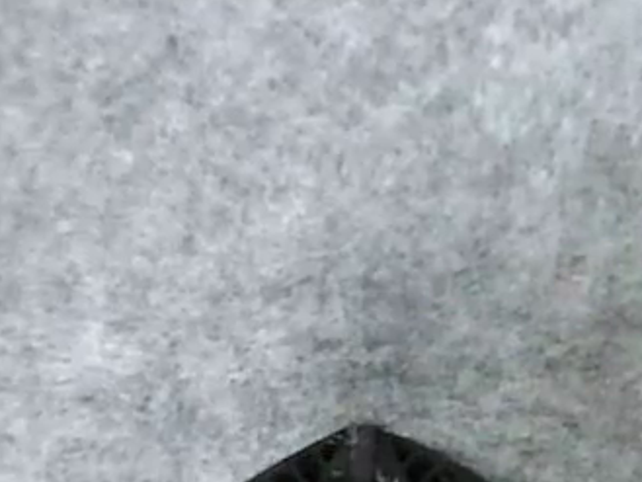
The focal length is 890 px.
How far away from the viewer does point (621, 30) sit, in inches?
roughly 4.0 in

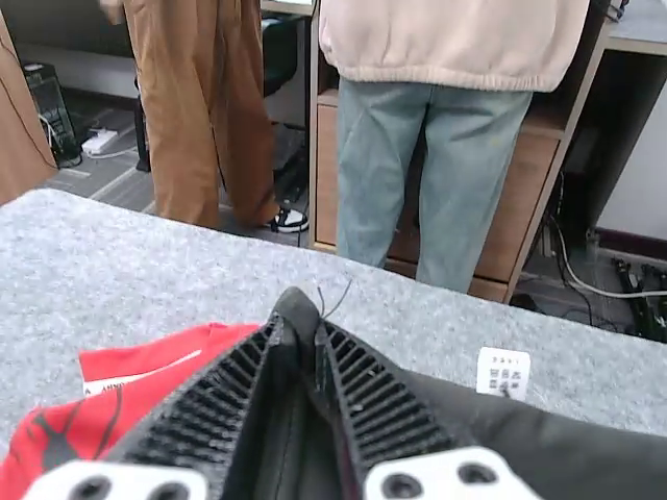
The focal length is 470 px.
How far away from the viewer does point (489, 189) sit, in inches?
roughly 32.6 in

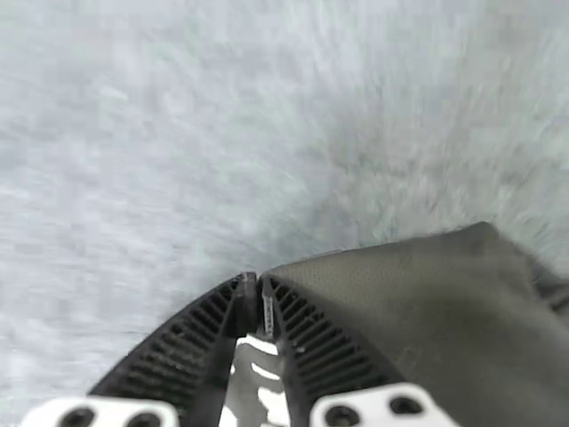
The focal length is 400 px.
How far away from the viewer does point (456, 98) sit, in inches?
roughly 7.0 in

